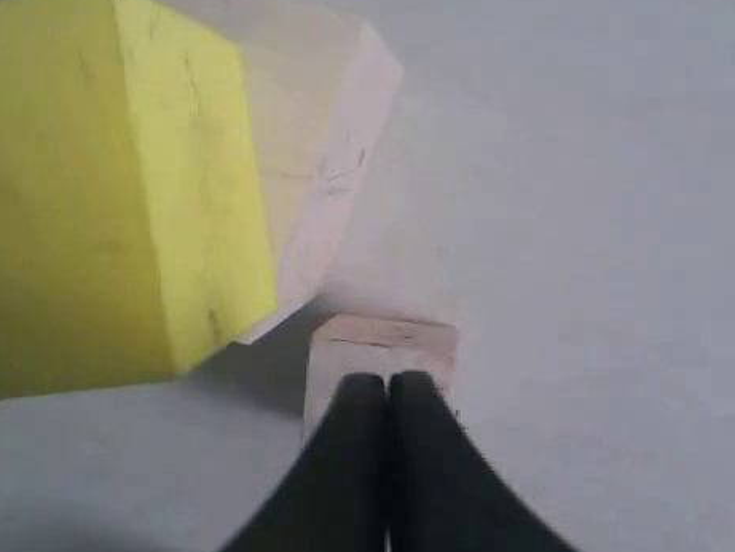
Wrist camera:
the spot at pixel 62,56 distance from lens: 12 cm
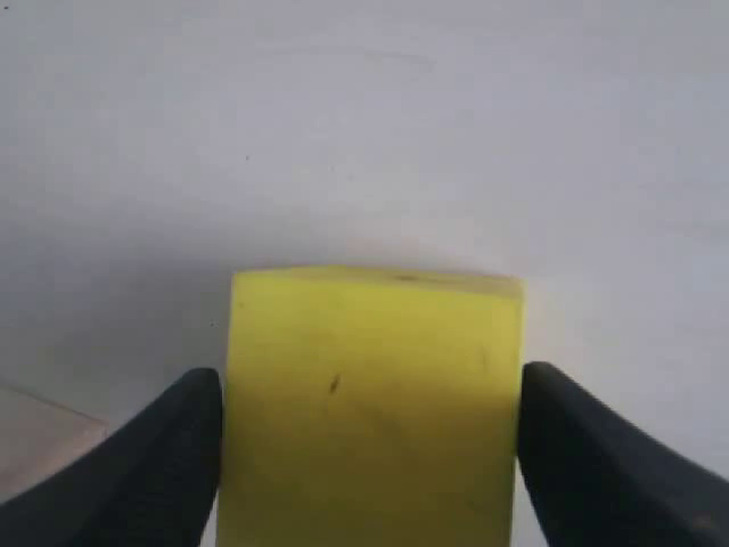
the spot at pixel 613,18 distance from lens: 15 cm
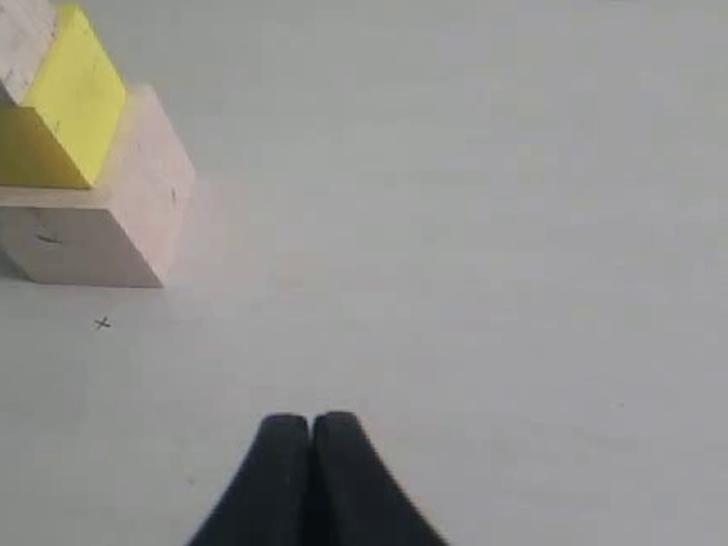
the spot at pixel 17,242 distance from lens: 42 cm
